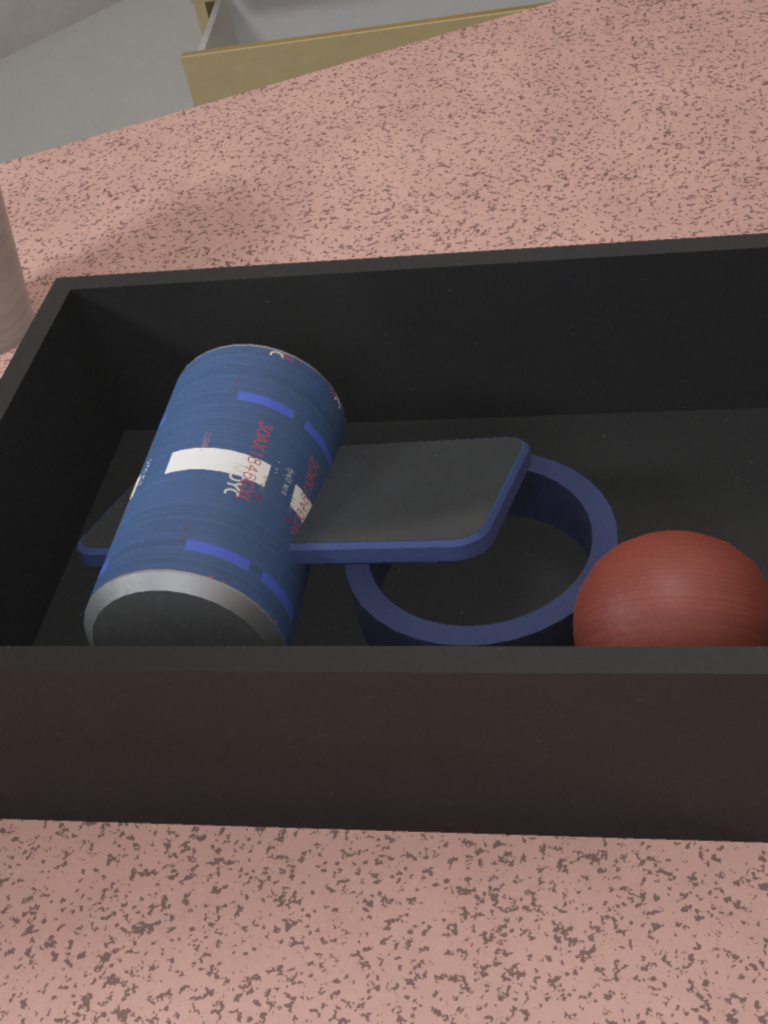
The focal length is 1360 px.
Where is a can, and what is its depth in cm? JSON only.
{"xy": [221, 507], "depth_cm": 43.4}
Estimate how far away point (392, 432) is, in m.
0.548
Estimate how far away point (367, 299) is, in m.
0.513
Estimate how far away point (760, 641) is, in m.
0.387
